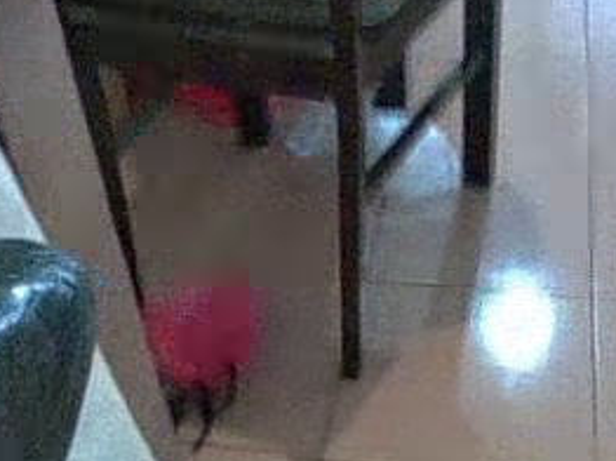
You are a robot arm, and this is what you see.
Estimate the camera's range to the point at (29, 81). I need it in cm.
Roughly 51.2 centimeters
Depth-wise, how much farther is the point at (367, 415) than the point at (88, 306)? I need it in cm.
Roughly 88.1 centimeters
How far is the point at (29, 81) away from the point at (88, 306)? I need it in cm.
Roughly 43.8 centimeters
